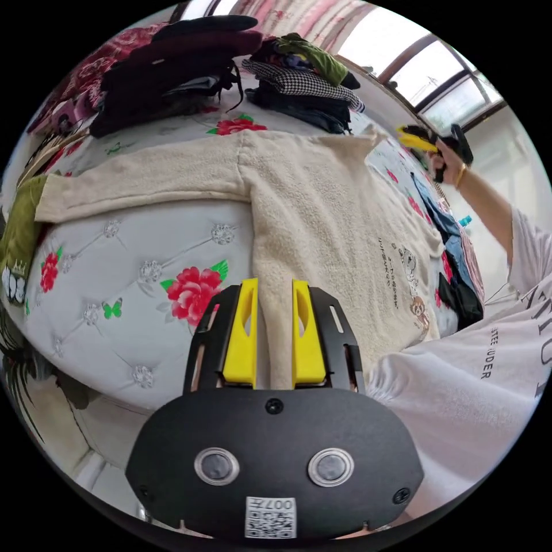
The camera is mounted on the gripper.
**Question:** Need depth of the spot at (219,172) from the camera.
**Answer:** That's 35.3 centimetres.

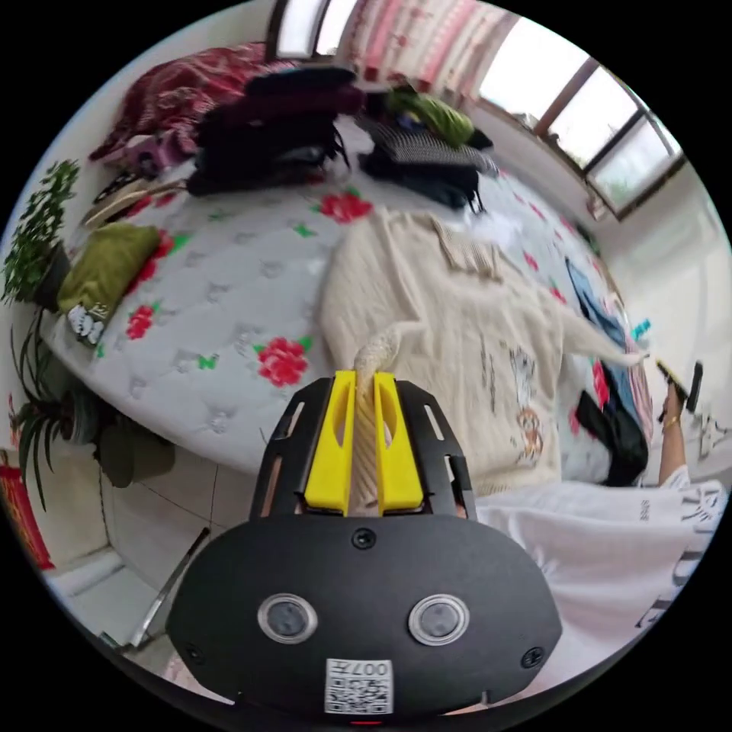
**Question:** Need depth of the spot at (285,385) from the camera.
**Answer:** That's 44.7 centimetres.

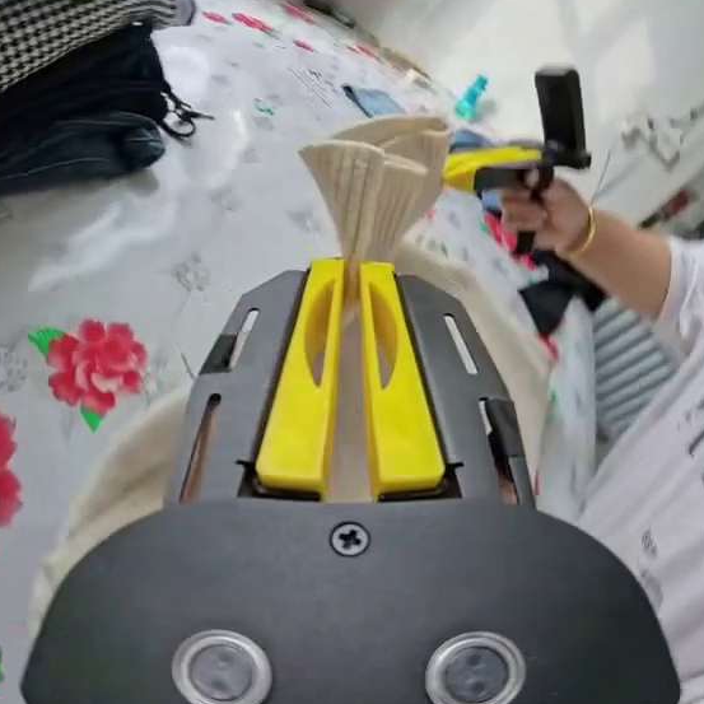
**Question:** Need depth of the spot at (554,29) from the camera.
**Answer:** That's 110.5 centimetres.

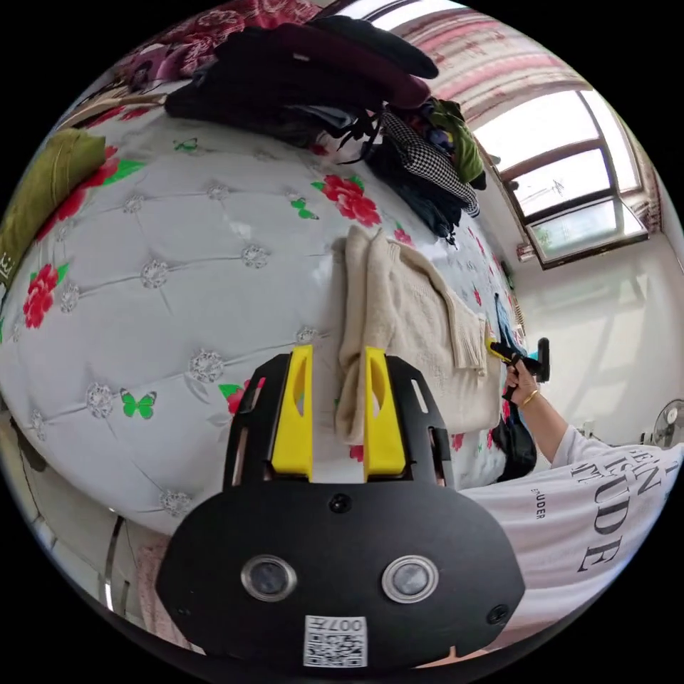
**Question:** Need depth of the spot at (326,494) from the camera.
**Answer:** That's 4.9 centimetres.

